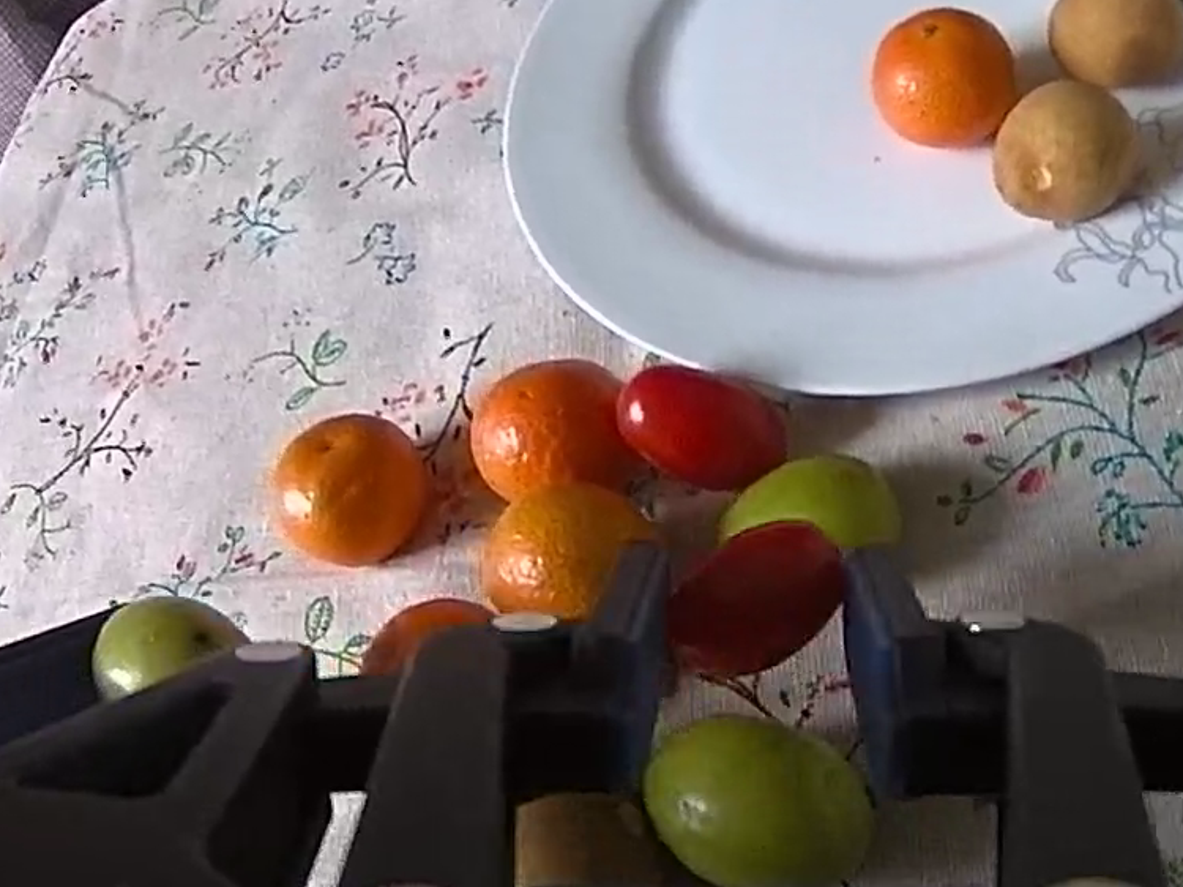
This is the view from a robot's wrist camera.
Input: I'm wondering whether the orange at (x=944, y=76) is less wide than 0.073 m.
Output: yes
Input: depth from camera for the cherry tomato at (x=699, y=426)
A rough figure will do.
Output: 0.21 m
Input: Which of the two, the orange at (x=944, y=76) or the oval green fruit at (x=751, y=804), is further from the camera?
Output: the orange
